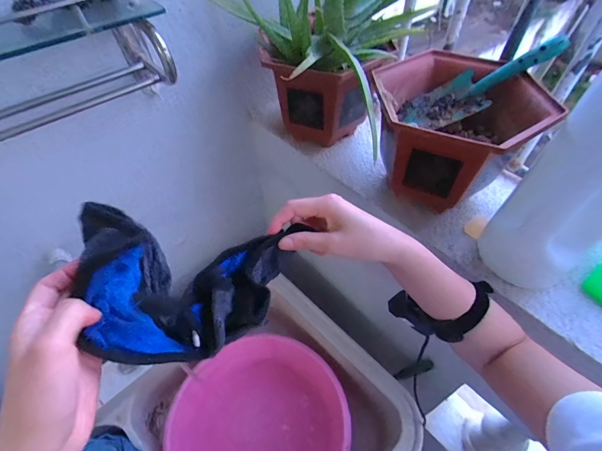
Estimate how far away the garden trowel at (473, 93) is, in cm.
51.8
